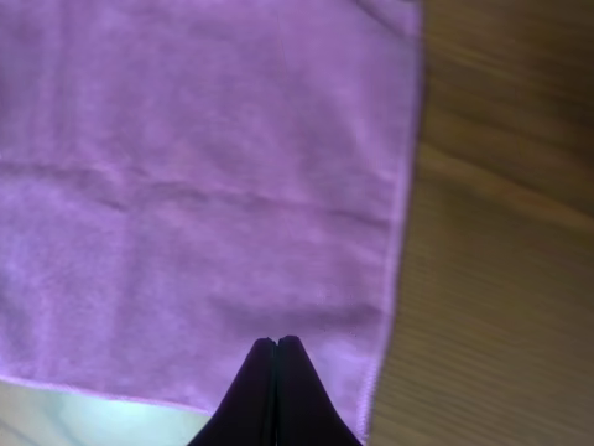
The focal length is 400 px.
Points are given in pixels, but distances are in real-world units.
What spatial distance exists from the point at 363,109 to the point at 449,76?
0.188ft

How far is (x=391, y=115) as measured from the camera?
25.6 centimetres

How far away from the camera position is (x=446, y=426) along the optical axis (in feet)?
0.831

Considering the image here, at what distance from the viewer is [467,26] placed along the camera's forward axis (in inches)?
10.07

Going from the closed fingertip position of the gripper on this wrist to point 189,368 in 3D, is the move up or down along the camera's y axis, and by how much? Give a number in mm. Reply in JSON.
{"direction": "down", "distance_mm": 60}

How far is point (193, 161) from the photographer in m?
0.258

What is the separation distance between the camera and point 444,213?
0.836ft

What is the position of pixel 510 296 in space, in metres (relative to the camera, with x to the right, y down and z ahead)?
(0.131, 0.045, 0.253)

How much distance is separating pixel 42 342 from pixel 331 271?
197mm

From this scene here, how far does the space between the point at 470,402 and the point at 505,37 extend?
8.92 inches

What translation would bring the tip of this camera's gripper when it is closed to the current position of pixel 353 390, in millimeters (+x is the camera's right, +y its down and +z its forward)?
(41, 71, 160)

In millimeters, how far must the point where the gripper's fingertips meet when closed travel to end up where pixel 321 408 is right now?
33

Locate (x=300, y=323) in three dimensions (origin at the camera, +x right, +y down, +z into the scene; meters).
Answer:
(0.001, 0.064, 0.256)

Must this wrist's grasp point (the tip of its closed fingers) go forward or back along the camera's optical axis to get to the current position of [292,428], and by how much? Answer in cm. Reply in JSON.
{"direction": "back", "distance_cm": 3.4}

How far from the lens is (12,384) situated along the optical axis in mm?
259

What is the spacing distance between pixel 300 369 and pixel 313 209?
183mm

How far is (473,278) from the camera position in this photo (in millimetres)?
254

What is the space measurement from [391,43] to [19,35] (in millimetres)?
250

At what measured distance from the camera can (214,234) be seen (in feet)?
0.844

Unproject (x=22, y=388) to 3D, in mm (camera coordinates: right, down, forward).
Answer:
(-186, 112, 259)

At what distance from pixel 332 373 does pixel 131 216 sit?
0.539 feet

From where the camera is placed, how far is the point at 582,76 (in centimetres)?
25.4
